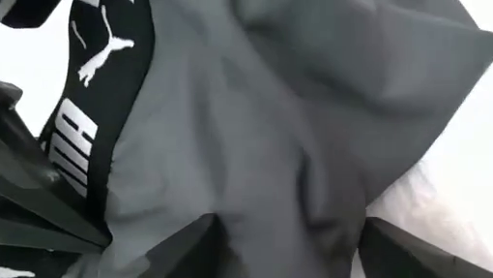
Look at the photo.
Input: How far is the grey cloth at (303, 93) from the tool's pointing line, up or down, in the wrist camera image?
Output: 2 inches up
